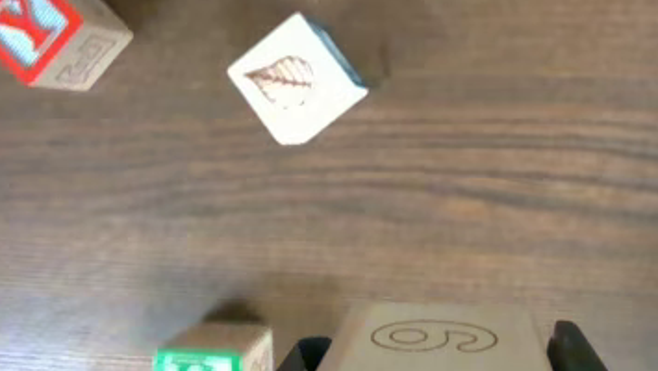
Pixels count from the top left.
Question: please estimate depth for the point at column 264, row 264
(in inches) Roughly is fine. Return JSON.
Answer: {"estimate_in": 9}

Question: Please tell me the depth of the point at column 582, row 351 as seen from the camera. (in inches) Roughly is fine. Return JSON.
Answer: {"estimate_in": 3}

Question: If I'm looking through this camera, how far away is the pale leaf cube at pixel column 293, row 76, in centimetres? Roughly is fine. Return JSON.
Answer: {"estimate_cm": 19}

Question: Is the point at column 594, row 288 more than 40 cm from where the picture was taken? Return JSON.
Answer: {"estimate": false}

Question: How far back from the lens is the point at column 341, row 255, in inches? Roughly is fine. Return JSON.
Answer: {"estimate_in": 9}

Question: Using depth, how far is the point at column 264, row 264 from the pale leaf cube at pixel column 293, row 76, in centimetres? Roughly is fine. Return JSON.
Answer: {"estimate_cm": 8}

